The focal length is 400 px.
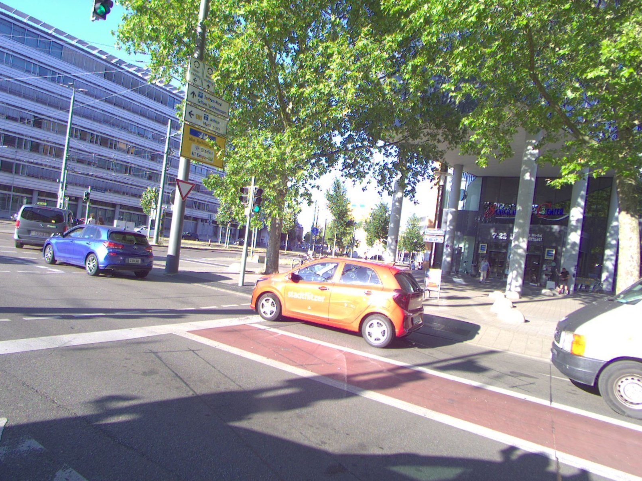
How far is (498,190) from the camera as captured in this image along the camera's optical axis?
40.6m

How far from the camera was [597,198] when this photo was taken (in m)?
34.4

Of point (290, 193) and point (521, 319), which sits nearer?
point (521, 319)

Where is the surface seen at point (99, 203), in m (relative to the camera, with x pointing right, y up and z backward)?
(-35.23, 5.67, -61.37)

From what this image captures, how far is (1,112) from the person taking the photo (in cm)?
4891

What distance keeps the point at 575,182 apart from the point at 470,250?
30312mm

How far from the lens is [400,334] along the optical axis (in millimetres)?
6947

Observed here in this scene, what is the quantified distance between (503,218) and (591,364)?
32664 millimetres

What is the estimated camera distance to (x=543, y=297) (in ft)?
79.8

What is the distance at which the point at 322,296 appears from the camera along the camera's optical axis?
765 centimetres

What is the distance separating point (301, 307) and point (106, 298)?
13.7ft

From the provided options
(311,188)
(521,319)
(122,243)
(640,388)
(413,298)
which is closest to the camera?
(640,388)

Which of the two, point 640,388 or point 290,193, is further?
point 290,193

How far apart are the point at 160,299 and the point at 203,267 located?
985 cm

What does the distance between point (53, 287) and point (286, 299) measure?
5.33 meters

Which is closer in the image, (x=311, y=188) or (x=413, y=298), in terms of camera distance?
(x=413, y=298)

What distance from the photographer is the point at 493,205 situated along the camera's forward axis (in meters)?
36.3

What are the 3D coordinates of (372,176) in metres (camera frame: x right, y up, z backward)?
(2.30, 2.75, -17.88)

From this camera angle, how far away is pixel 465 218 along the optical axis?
39.8 meters

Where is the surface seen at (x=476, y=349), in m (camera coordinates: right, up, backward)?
(3.13, -2.13, -8.15)

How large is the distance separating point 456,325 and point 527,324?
3347 millimetres

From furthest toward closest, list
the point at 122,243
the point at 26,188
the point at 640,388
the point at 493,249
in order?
the point at 26,188 > the point at 493,249 > the point at 122,243 > the point at 640,388

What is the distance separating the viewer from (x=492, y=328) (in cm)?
1026
